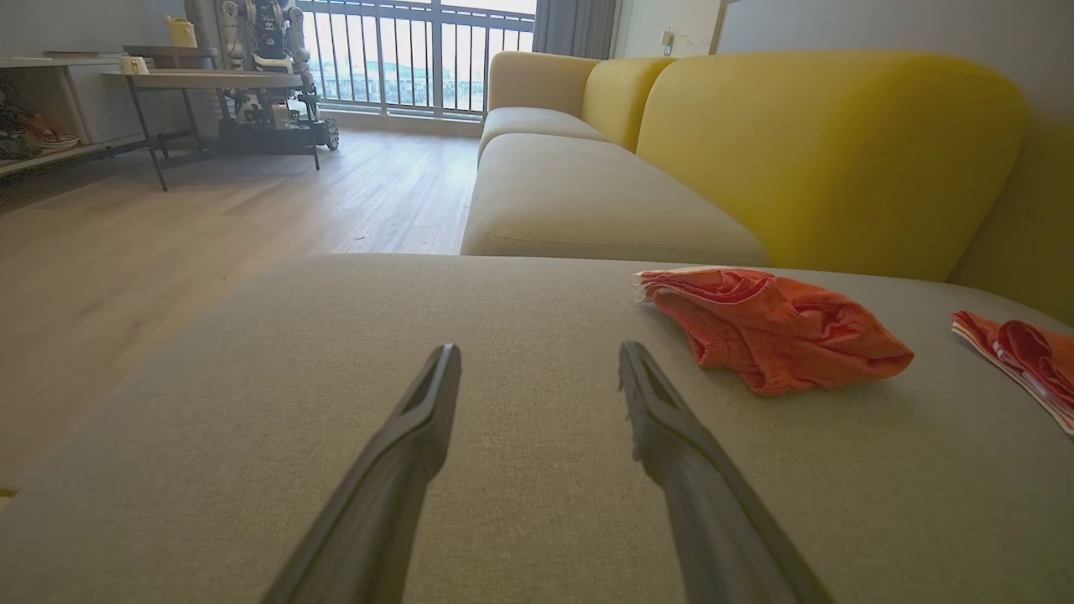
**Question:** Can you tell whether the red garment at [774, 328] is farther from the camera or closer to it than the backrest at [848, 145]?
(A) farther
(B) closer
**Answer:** (B)

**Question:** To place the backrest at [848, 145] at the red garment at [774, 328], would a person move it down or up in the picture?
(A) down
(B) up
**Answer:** (A)

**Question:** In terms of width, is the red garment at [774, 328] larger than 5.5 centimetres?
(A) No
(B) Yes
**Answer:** (B)

